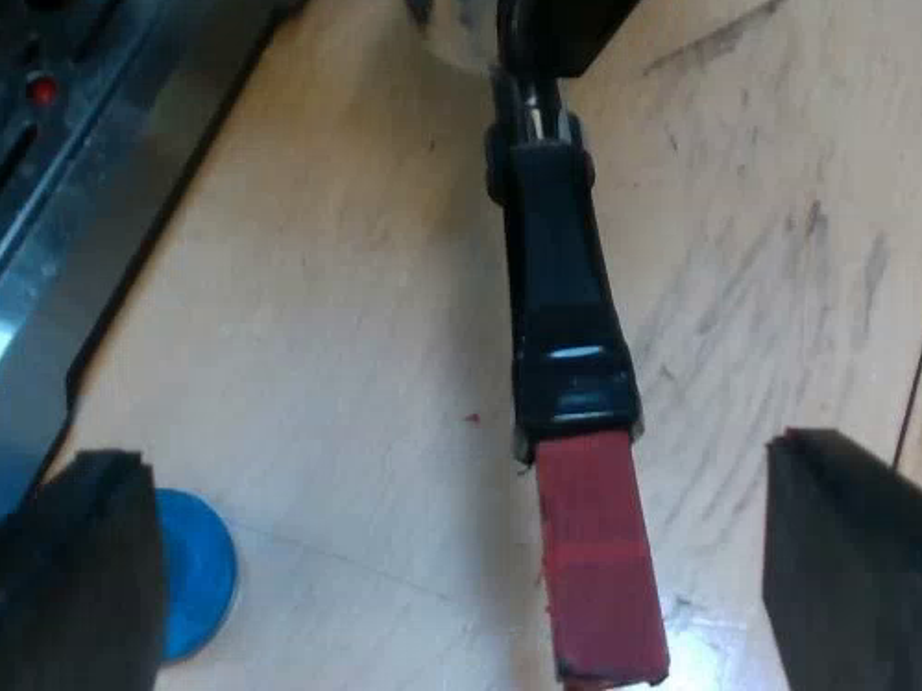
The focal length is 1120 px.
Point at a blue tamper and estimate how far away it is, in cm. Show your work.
Location: (196, 571)
Edges: (196, 496), (201, 647)
Apparent size = √((201 − 196)² + (647 − 496)²) = 151 px
Physical size ≈ 4.2 cm
Distance = focal length × physical size / apparent size = 1120 × 4.2 / 151 = 31.2 cm
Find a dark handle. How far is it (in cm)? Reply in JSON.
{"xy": [560, 266], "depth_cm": 24.0}
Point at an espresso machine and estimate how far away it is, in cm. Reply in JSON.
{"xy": [15, 119], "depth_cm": 34.3}
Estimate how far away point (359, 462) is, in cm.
34.6
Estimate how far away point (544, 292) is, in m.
0.24
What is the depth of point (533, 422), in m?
0.22
